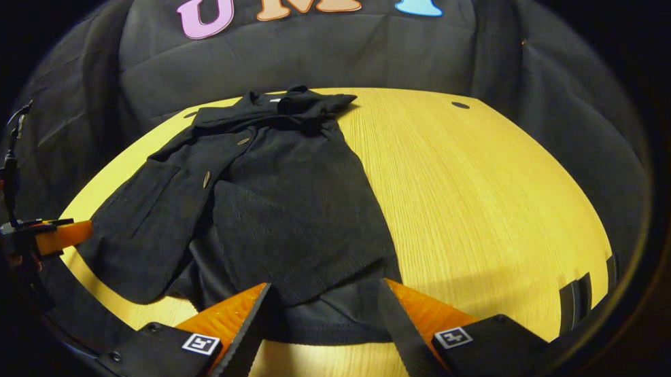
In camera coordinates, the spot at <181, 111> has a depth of 69.9 centimetres.
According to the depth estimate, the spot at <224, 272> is 17.6 centimetres from the camera.
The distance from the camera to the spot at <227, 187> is 25.0 centimetres.
